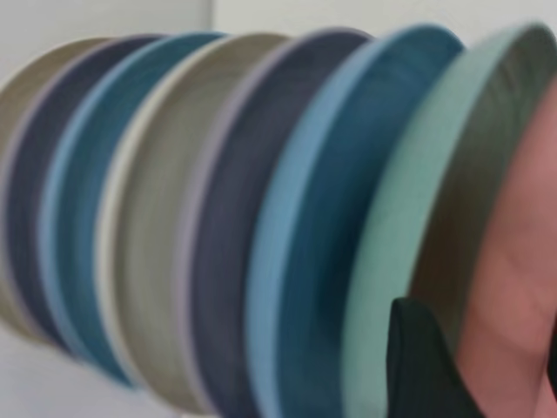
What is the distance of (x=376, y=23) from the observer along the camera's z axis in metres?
0.37

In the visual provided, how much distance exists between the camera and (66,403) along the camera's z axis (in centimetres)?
39.3

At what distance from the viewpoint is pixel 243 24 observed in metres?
0.44

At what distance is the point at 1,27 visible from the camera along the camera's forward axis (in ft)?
1.16

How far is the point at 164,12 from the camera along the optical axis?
437 mm

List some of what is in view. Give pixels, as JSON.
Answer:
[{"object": "pink plate", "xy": [523, 287]}]

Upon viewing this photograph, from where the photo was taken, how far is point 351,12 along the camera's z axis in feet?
1.26

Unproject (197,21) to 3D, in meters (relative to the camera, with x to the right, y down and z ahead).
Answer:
(-0.074, -0.164, 0.454)

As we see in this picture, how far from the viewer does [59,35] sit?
1.262 feet

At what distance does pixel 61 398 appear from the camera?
1.279 feet
